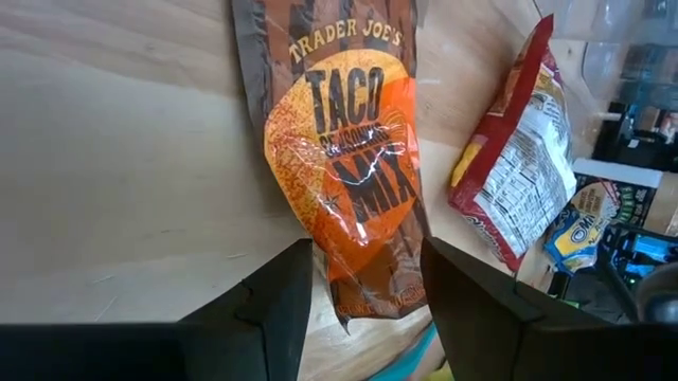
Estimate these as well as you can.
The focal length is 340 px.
the orange taco seasoning packet located at (328,54) left or right of hand - left
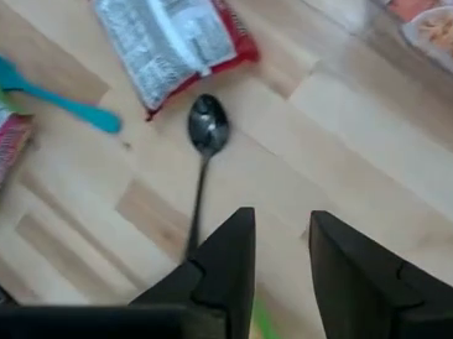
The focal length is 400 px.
the black spoon located at (209,124) left or right of hand - left
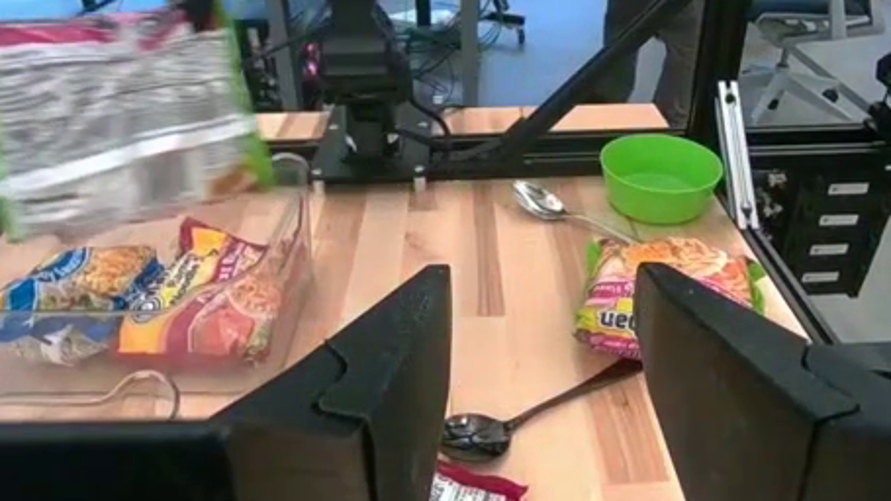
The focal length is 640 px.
the packet located at (114,139) left or right of hand - left
